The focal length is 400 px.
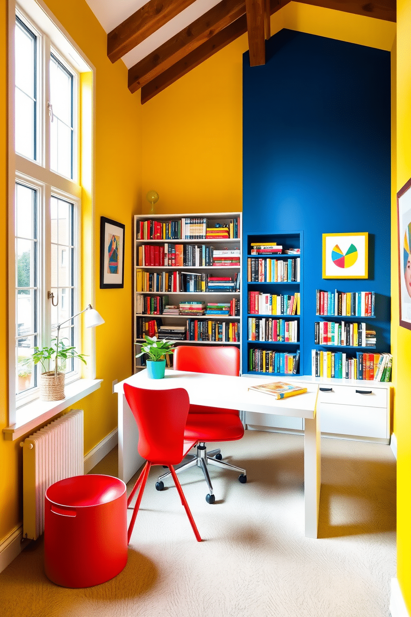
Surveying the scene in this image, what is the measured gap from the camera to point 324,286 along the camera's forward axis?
406 centimetres

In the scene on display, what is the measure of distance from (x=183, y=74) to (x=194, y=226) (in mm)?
1715

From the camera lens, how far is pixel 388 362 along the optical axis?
3.76m

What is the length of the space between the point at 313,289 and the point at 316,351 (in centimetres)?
62

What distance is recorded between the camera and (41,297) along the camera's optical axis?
266cm

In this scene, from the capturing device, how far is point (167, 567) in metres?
2.14

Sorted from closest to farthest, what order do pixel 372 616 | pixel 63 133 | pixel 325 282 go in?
1. pixel 372 616
2. pixel 63 133
3. pixel 325 282

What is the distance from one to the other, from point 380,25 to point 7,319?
159 inches

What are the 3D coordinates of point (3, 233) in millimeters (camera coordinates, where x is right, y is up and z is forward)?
(-1072, 397, 2133)

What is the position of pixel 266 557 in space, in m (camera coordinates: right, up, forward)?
(0.33, -1.37, 2.22)

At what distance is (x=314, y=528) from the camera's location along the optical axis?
2.39 metres

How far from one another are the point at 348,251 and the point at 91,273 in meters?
2.45

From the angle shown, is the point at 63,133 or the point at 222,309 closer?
the point at 63,133

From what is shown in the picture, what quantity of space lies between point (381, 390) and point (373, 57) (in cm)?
317

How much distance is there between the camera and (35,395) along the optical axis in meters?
2.62

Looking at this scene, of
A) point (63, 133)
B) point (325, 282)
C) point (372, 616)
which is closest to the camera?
point (372, 616)

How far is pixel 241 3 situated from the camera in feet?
12.0

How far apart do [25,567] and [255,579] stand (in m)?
1.21

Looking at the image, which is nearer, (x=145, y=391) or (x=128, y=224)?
(x=145, y=391)

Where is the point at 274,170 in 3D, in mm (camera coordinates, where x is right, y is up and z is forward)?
(717, 1437, 4180)

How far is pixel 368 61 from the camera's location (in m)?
3.89

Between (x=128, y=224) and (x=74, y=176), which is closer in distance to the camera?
(x=74, y=176)

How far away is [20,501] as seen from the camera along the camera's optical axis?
2.29 m
